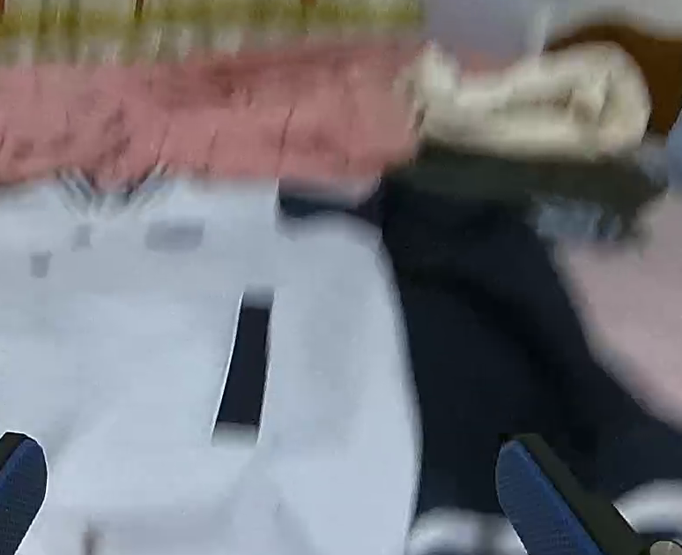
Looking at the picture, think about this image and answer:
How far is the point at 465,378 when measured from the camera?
0.22 meters

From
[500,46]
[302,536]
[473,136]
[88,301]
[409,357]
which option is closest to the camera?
[302,536]

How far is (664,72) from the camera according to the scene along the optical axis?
1030mm

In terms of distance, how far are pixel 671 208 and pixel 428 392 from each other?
27.96 inches

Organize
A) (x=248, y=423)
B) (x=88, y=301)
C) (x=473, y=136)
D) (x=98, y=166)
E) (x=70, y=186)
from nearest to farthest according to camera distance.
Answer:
(x=248, y=423), (x=88, y=301), (x=473, y=136), (x=70, y=186), (x=98, y=166)

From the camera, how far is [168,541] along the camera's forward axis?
139 mm

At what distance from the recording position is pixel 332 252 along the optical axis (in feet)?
1.36

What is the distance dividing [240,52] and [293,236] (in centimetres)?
73.7

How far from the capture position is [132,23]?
131.0 centimetres

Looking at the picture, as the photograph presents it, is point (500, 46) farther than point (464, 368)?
Yes

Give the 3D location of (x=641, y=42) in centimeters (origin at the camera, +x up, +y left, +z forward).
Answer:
(56.4, -75.5, 109.3)

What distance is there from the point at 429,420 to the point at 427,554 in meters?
0.06

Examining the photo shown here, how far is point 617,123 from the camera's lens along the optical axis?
498 mm

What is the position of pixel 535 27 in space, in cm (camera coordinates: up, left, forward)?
(79.4, -64.7, 154.3)

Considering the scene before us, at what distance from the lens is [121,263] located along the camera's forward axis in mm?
430

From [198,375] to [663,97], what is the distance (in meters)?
1.23

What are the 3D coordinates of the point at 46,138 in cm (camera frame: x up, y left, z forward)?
(24.2, 50.2, 81.4)

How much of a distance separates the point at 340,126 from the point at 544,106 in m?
0.40

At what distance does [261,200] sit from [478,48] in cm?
125.9

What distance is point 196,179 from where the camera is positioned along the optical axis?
841 millimetres

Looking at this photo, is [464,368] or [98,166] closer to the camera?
[464,368]

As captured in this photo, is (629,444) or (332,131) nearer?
(629,444)

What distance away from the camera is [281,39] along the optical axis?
1.39 m
